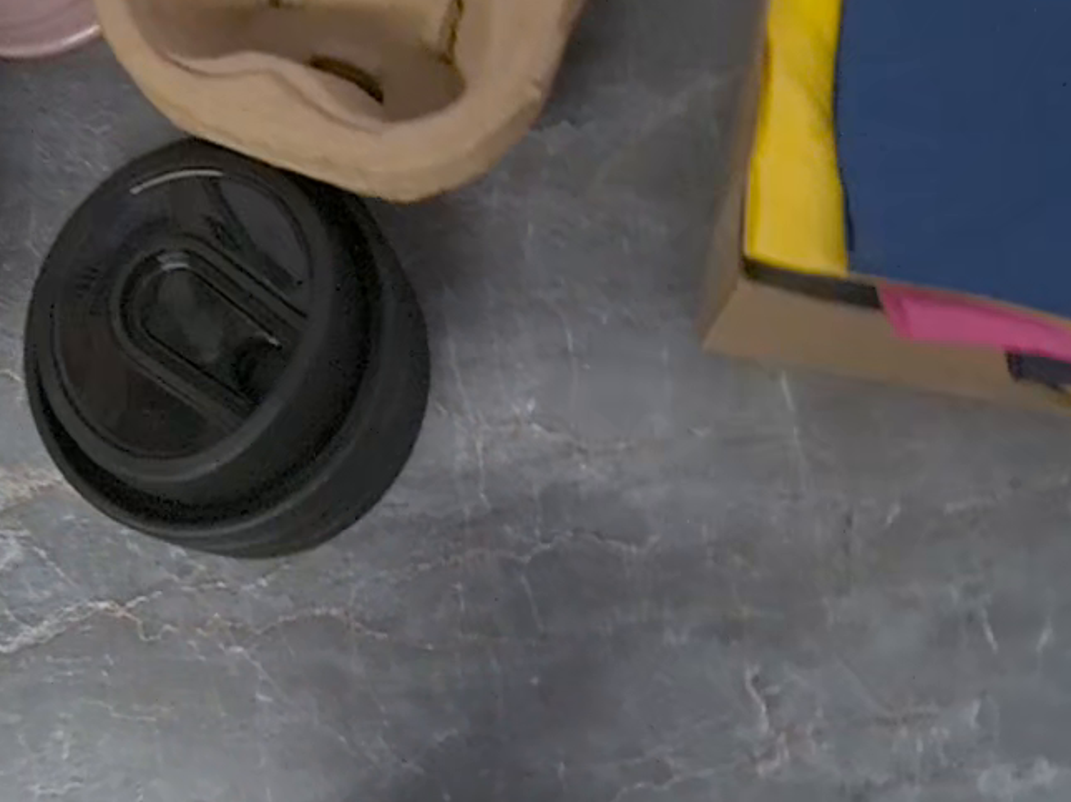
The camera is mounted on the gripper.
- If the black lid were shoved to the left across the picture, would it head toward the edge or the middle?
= the edge
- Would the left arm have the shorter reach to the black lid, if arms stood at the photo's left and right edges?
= yes
